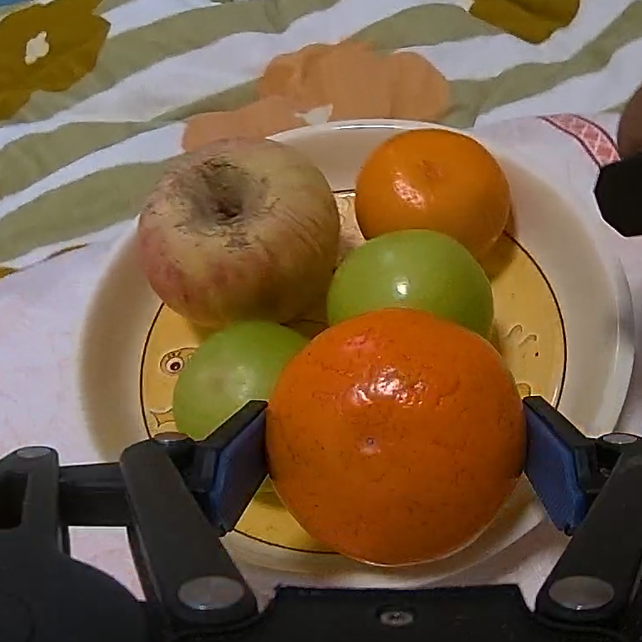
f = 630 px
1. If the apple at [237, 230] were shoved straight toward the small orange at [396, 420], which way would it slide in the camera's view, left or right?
right
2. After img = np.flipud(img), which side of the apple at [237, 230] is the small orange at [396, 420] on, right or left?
right
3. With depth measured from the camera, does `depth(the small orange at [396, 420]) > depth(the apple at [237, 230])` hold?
no
